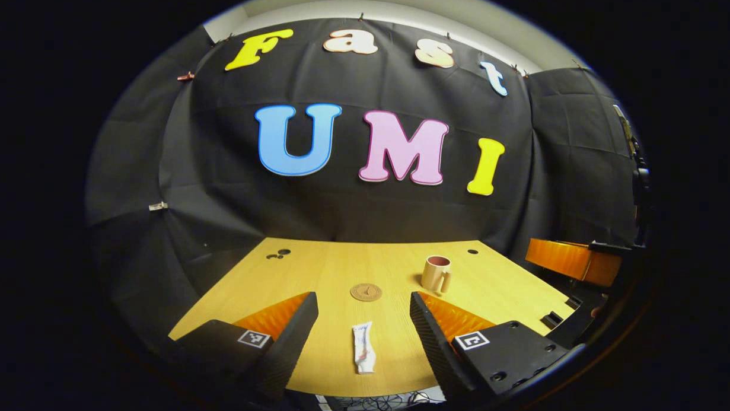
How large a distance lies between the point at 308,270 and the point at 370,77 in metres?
0.851

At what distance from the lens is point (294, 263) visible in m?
0.600

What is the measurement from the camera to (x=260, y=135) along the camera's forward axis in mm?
606

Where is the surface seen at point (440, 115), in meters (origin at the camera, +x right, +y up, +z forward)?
(0.318, 0.435, 0.673)

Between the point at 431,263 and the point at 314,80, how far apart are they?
0.870 metres

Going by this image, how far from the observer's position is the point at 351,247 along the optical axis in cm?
76.9

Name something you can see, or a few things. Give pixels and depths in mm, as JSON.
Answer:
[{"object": "toothpaste", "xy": [363, 347], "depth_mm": 270}, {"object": "coaster", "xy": [366, 292], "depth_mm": 479}, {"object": "wooden desk", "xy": [509, 289], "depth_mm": 437}]

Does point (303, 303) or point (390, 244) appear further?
point (390, 244)

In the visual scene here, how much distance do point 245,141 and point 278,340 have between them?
0.775 m

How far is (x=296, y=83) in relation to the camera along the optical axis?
1.876 ft

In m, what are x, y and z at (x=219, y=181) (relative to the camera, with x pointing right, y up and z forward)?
(-0.602, 0.118, 0.615)

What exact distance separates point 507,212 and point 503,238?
0.598 feet

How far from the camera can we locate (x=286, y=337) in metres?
0.070

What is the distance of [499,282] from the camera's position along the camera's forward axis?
493 millimetres

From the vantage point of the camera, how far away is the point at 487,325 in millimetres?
72

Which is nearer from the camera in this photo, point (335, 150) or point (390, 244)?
point (335, 150)

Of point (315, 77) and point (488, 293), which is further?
point (315, 77)

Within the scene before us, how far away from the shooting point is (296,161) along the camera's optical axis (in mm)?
657
